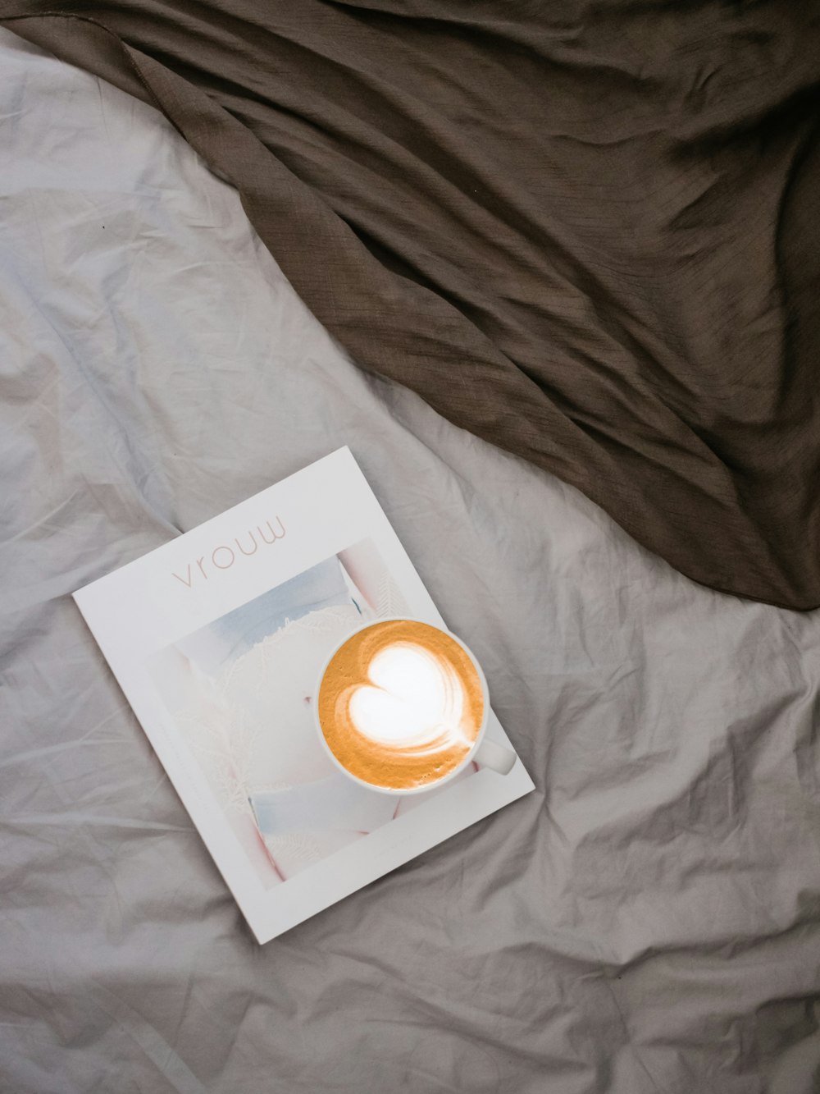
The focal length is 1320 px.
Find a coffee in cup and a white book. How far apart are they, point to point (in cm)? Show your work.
Coffee in cup: at (402, 705), depth ~ 77.1 cm
White book: at (258, 684), depth ~ 82.9 cm
Gap across the image ~ 9.1 cm
Depth gap = 82.9 - 77.1 = 5.8 cm
Total distance = sqrt(gap across the image**2 + depth gap**2) = sqrt(9.1**2 + 5.8**2) = 10.8 cm
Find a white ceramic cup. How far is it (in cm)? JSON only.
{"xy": [476, 752], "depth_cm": 76.7}
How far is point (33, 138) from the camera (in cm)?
86.0
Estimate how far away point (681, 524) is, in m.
0.857
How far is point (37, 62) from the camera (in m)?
0.859
